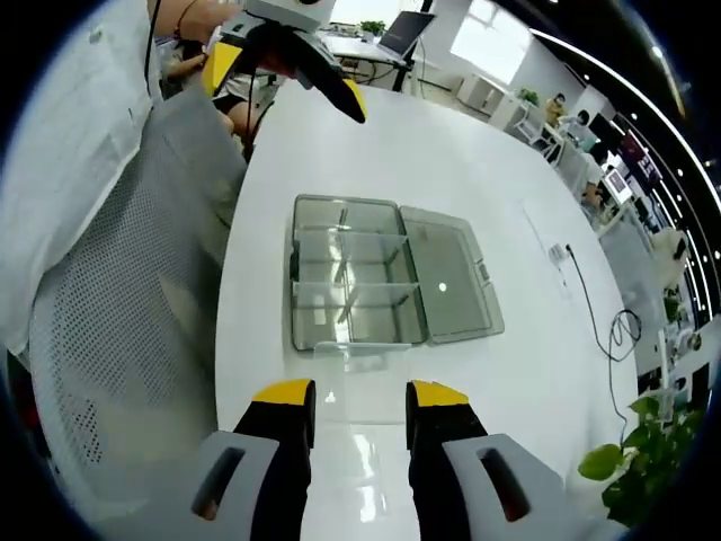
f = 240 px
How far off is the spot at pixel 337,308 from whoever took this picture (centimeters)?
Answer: I'd say 24.3 centimeters.
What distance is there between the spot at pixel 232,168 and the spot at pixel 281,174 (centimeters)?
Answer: Best guess: 7.6 centimeters.
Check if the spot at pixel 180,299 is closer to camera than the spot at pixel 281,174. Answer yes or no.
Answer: Yes
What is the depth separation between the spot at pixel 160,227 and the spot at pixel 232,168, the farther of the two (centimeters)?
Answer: About 11.8 centimeters further away.
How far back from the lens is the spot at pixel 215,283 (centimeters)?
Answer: Close to 24.0 centimeters.
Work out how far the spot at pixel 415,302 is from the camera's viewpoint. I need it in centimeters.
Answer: Close to 22.7 centimeters.
